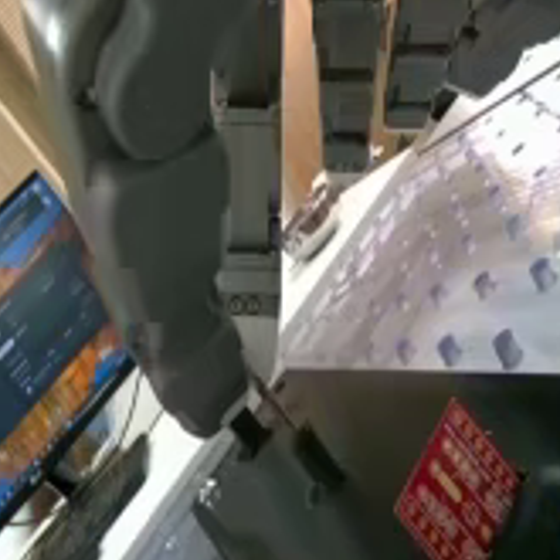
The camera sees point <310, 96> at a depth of 122.1 inches.
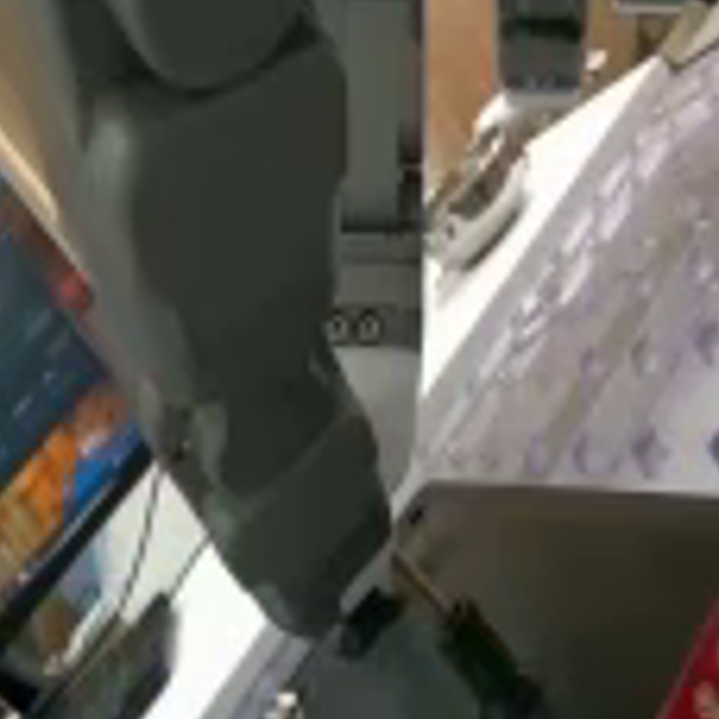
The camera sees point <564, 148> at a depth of 30.0 inches.
